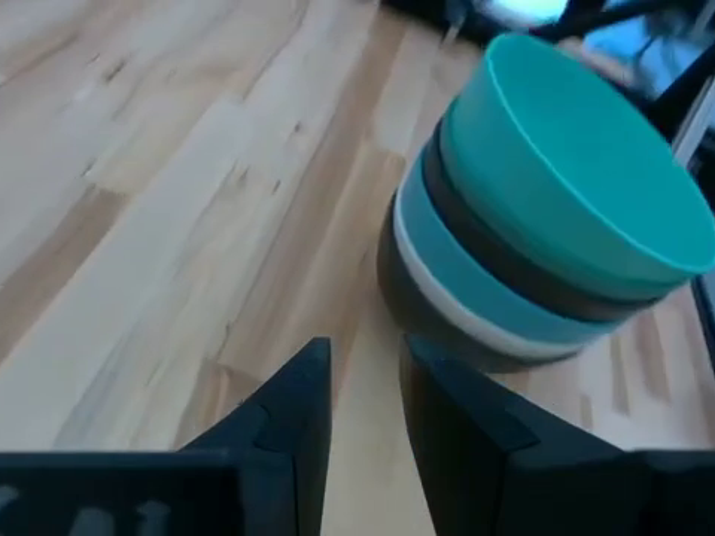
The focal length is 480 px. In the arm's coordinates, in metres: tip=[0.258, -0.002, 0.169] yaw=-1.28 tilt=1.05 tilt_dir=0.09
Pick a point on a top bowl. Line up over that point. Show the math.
Top bowl: pixel (627, 198)
Going straight down, the gripper lands at: (222, 516)
Offset right in the image: about 0.196 m
Offset up in the image: about 0.157 m
Image right, in the arm's axes = (cos(yaw), sin(yaw)) = (cos(-1.28), sin(-1.28)) = (0.287, -0.958)
Image up, in the arm's axes = (-sin(yaw), cos(yaw)) = (0.958, 0.287)
Move = offset right * image right + offset up * image up = 0.196 * (0.287, -0.958) + 0.157 * (0.958, 0.287) = (0.207, -0.143) m
Target = tip + move = (0.258, -0.002) + (0.207, -0.143) = (0.465, -0.145) m
Length of the move = sqrt(0.207^2 + (-0.143)^2) = 0.252 m
Lined up before moving (within 0.02 m)? 0.252 >= 0.02, so no
